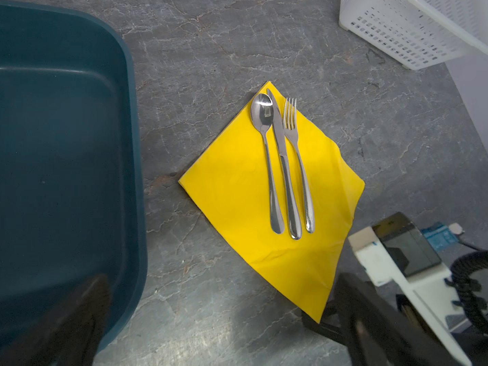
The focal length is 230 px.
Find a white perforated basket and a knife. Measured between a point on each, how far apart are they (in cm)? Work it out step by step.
White perforated basket: at (415, 3), depth ≈ 32.5 cm
Knife: at (278, 128), depth ≈ 31.2 cm
Difference across the image ≈ 25.8 cm
Depth difference = 32.5 − 31.2 = 1.3 cm
Total distance = √(difference across the image² + depth difference²) = √(25.8² + 1.3²) = 25.8 cm
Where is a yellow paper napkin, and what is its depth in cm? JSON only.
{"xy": [225, 179], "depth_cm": 26.7}
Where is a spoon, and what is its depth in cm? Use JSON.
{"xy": [262, 102], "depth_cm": 30.1}
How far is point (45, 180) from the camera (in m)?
0.212
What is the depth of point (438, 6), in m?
0.474
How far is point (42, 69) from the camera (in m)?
0.233
